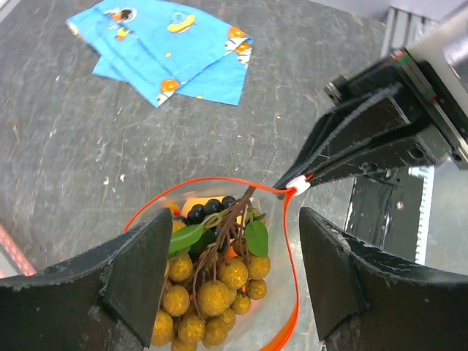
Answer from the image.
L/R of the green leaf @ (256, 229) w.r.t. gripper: Right.
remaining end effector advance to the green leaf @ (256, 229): 4 cm.
